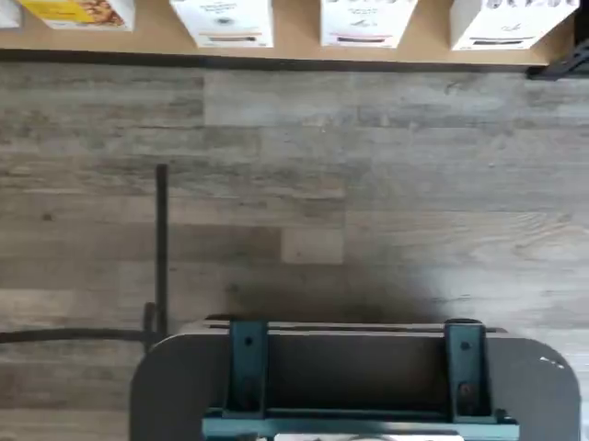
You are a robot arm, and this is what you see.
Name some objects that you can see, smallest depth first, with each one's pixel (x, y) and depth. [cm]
white box: [474, 24]; 75.7 cm
white box: [344, 23]; 77.5 cm
white box: [211, 23]; 78.1 cm

